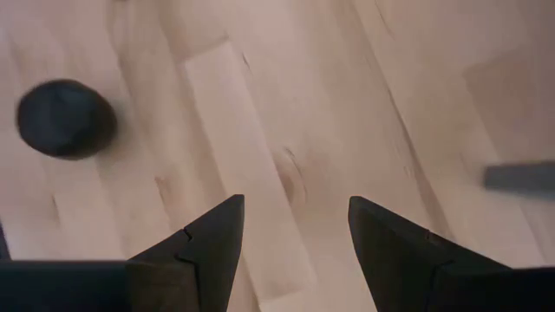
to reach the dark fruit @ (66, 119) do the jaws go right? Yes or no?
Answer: No.
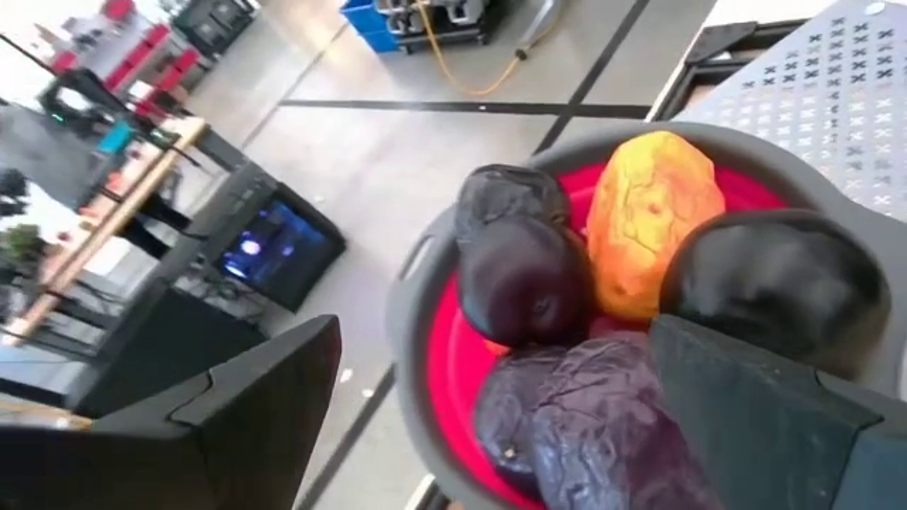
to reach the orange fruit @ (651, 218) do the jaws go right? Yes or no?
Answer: Yes.
